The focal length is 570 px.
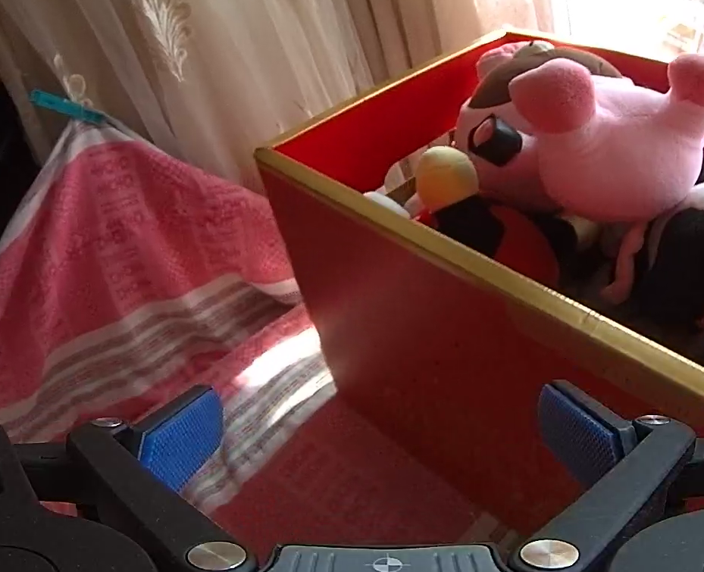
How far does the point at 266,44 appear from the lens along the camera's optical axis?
500 mm

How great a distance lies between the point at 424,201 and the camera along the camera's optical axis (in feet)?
1.070

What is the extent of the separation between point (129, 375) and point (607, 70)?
51.2 cm

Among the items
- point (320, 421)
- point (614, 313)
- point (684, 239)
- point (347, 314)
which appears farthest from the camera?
point (320, 421)

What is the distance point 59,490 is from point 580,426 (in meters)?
0.102

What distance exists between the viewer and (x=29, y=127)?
47.0 cm

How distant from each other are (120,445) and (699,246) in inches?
10.25

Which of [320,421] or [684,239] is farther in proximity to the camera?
[320,421]

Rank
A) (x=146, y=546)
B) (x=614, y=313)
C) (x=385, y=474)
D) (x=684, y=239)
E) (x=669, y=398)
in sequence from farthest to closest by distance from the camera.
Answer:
1. (x=385, y=474)
2. (x=614, y=313)
3. (x=684, y=239)
4. (x=669, y=398)
5. (x=146, y=546)

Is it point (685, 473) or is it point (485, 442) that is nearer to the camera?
point (685, 473)

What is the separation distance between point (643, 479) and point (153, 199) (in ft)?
1.677

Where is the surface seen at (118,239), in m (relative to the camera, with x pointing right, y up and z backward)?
(-0.224, 0.043, -0.510)

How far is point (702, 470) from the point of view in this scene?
78mm

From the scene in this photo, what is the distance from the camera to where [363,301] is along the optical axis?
13.18 inches

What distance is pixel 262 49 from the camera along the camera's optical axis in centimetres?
50.1

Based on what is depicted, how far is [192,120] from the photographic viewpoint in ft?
1.622

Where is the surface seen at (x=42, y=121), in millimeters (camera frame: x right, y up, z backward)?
(-295, 150, -462)

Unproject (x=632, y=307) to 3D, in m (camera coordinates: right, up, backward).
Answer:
(0.153, -0.013, -0.283)

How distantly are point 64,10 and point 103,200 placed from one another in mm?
180

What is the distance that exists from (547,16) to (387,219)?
51.0 centimetres

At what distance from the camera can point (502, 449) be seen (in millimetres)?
298

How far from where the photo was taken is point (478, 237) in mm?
308

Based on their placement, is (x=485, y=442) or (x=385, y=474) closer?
(x=485, y=442)
